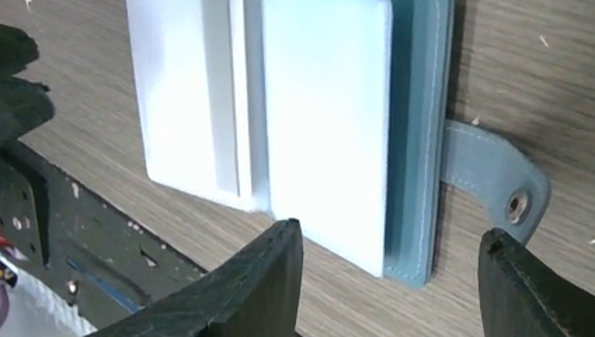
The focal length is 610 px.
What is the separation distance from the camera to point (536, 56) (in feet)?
0.52

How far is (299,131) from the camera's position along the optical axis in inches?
8.38

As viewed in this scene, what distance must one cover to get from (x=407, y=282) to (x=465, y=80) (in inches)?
3.05

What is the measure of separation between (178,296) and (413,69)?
0.342 ft

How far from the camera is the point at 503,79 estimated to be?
16.8 cm

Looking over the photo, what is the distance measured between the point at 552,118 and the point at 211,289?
0.355 ft

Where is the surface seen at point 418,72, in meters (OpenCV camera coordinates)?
(0.036, -0.028, 0.176)

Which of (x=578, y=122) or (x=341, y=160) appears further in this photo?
(x=341, y=160)

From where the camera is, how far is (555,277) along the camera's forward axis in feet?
0.33

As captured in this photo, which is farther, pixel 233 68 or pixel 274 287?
pixel 233 68

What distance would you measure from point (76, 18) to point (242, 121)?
13.3 centimetres

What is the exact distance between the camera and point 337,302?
25.1cm

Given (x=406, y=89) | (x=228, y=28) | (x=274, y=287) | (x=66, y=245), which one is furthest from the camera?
(x=66, y=245)

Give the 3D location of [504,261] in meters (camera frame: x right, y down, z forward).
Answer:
(0.039, 0.018, 0.110)

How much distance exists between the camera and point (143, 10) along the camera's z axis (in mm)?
243

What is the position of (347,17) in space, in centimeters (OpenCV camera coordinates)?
(1.5, -4.5, 18.0)

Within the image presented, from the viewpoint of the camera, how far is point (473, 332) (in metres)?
0.20

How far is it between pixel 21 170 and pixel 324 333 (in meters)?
0.24

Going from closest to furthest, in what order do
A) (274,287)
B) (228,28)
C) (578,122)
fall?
(274,287)
(578,122)
(228,28)

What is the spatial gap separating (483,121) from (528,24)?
3.2cm

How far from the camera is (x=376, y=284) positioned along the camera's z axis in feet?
0.76

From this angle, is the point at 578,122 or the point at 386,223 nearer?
the point at 578,122

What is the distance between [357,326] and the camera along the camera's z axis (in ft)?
0.81
